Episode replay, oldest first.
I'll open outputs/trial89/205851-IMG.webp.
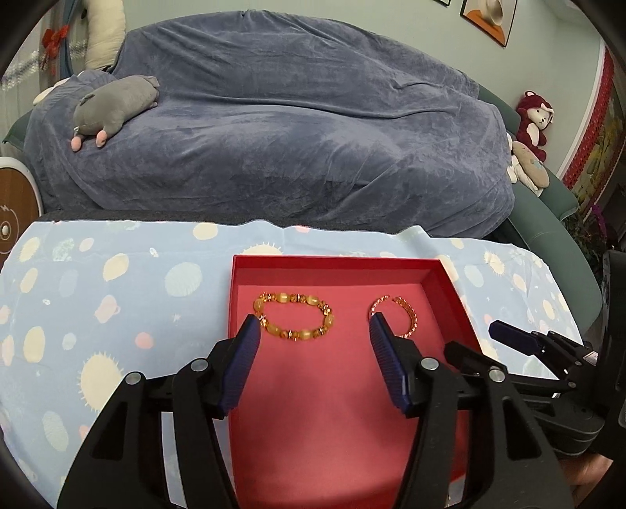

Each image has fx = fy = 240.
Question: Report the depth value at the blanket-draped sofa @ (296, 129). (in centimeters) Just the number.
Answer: 70

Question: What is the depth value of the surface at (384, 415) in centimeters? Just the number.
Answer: 18

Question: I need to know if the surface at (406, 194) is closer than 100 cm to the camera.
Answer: Yes.

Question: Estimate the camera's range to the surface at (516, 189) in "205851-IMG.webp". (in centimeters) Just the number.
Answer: 99

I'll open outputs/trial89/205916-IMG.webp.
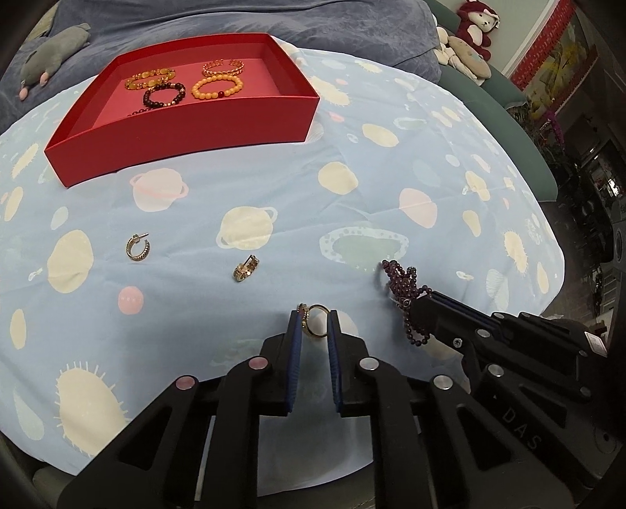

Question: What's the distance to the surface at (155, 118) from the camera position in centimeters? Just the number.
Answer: 12

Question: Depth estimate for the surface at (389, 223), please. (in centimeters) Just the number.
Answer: 19

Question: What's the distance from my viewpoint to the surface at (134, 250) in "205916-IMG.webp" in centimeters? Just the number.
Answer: 13

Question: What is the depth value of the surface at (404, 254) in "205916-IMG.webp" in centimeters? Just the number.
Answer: 18

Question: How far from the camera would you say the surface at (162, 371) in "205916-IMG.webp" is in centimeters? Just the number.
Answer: 10

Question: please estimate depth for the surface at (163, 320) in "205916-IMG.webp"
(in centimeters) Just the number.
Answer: 12

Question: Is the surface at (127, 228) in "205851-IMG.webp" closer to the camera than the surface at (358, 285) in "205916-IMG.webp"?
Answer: No.

